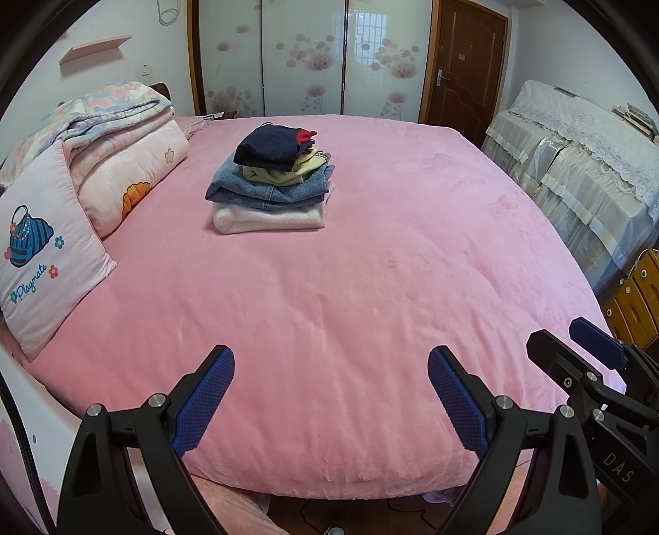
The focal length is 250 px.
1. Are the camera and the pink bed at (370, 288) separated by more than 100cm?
no
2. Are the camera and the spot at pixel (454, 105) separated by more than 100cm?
yes
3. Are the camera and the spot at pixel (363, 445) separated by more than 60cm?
no
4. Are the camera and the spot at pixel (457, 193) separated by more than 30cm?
yes
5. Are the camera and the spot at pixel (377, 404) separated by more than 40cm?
no
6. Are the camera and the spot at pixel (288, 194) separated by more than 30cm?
yes
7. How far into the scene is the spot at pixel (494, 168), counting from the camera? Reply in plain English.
92.0cm, roughly.
